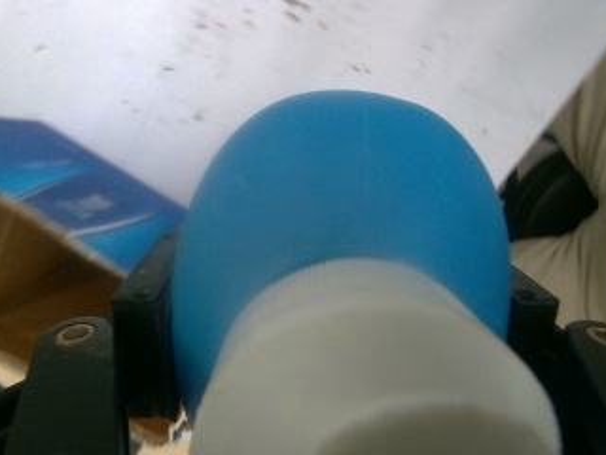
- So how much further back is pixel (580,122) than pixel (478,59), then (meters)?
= 0.125
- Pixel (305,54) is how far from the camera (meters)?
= 0.351
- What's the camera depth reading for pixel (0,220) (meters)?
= 0.222
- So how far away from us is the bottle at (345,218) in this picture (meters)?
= 0.083
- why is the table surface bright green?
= The table surface isn't green, it's white with some dark specks and marks.
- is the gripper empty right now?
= No, it's holding something.
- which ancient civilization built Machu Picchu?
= The Inca
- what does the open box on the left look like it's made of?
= It looks like cardboard.
